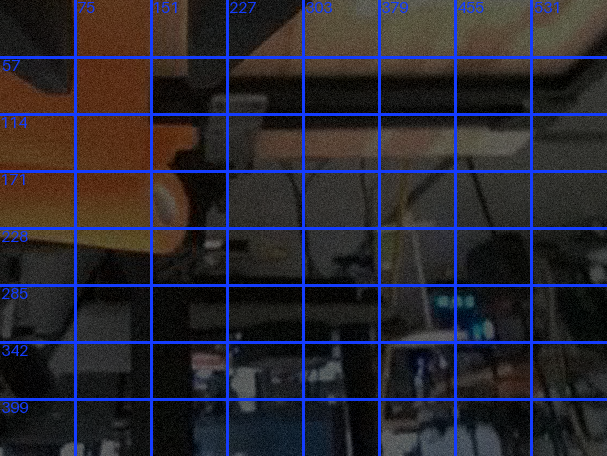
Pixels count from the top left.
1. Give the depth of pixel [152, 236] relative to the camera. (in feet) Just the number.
0.9
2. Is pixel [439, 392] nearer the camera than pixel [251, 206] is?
no
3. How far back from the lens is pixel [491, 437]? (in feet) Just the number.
16.2
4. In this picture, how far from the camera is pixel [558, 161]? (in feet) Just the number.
10.7
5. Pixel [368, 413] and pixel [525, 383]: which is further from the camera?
pixel [525, 383]
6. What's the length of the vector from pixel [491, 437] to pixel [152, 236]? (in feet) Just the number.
16.4
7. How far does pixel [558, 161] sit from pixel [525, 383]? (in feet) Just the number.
6.0
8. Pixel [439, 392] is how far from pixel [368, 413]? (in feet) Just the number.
13.1
